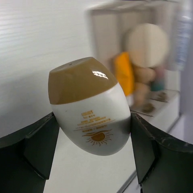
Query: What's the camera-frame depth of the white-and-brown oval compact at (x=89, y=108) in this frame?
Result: Approximately 11.8 cm
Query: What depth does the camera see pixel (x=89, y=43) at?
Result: Approximately 26.7 cm
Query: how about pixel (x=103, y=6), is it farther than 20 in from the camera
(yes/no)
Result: No
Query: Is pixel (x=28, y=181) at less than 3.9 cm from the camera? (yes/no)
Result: No
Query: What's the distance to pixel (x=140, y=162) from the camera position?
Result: Approximately 10.6 cm
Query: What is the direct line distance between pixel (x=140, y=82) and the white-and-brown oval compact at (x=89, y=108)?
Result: Approximately 26.2 cm
